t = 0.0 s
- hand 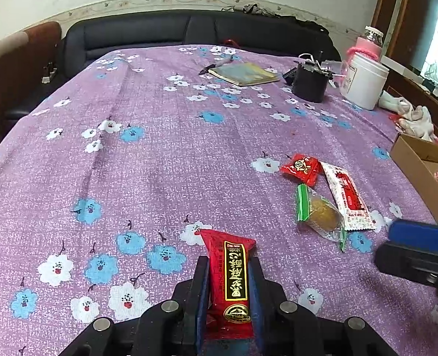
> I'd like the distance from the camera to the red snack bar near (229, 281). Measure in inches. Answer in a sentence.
The depth of the red snack bar near (229, 281) is 4.0 inches.
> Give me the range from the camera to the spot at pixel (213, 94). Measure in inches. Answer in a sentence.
The image puts the spot at pixel (213, 94) at a depth of 11.8 inches.
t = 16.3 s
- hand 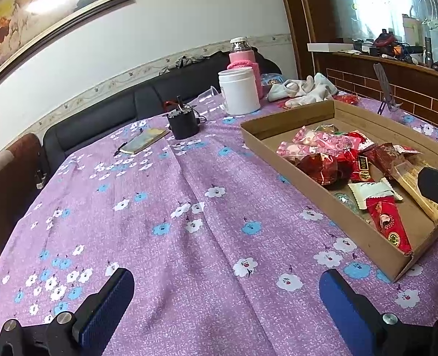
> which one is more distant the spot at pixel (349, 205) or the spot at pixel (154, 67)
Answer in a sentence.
Of the spot at pixel (349, 205) and the spot at pixel (154, 67), the one with the larger depth is the spot at pixel (154, 67).
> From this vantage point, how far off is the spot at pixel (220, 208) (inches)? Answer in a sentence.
Measured from the camera, the spot at pixel (220, 208) is 9.8 inches away.
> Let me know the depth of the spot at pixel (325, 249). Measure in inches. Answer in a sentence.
The distance between the lens and the spot at pixel (325, 249) is 6.7 inches.
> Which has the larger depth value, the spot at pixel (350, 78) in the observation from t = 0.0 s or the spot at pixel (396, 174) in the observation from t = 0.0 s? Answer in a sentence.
Between the spot at pixel (350, 78) in the observation from t = 0.0 s and the spot at pixel (396, 174) in the observation from t = 0.0 s, the one lying at greater depth is the spot at pixel (350, 78) in the observation from t = 0.0 s.
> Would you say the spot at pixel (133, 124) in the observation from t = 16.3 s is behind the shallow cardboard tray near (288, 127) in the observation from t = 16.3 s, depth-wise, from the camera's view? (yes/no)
yes
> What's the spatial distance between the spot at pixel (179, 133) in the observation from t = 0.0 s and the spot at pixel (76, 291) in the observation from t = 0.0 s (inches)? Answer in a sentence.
A straight line from the spot at pixel (179, 133) in the observation from t = 0.0 s to the spot at pixel (76, 291) in the observation from t = 0.0 s would be 6.5 inches long.
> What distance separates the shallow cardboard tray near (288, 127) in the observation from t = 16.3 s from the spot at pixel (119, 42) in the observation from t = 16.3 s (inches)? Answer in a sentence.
The segment joining the shallow cardboard tray near (288, 127) in the observation from t = 16.3 s and the spot at pixel (119, 42) in the observation from t = 16.3 s has a length of 64.5 inches.
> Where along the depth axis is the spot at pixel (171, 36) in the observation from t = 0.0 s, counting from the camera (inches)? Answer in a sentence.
Looking through the camera, the spot at pixel (171, 36) in the observation from t = 0.0 s is about 44.2 inches away.
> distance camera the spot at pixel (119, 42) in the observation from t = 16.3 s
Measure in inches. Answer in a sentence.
The estimated depth of the spot at pixel (119, 42) in the observation from t = 16.3 s from the camera is 53.8 inches.
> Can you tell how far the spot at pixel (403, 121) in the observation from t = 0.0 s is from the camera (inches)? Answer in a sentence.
From where the picture was taken, the spot at pixel (403, 121) in the observation from t = 0.0 s is about 14.0 inches away.
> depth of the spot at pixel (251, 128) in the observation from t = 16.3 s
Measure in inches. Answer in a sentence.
The distance from the camera to the spot at pixel (251, 128) in the observation from t = 16.3 s is 14.0 inches.
